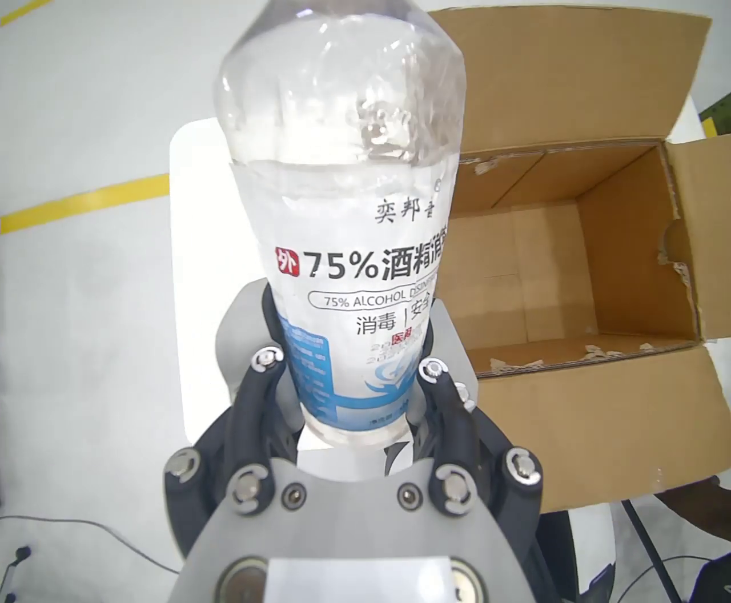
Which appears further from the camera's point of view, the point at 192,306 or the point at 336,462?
the point at 336,462

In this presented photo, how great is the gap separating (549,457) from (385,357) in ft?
0.841

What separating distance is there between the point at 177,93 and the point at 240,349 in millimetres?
1620

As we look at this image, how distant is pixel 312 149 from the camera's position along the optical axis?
59 millimetres

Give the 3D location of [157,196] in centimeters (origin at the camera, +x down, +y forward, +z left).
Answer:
(-45.9, 112.0, 84.2)

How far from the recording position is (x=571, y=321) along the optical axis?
0.420m

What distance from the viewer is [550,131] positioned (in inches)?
10.90

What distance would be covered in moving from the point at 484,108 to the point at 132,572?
1853mm

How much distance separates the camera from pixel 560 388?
0.860ft

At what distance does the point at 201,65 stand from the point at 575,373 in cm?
172.6

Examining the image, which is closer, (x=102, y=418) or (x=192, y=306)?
(x=192, y=306)

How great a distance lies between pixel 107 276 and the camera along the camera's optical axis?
1105 millimetres

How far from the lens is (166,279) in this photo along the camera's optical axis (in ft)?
3.574

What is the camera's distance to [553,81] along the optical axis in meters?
0.244

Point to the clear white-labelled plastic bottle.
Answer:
(348, 229)

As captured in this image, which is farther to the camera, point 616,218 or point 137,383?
point 137,383

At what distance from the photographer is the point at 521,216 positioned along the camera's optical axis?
43.5 cm

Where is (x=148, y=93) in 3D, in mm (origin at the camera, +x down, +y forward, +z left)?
(-969, 1160, 954)
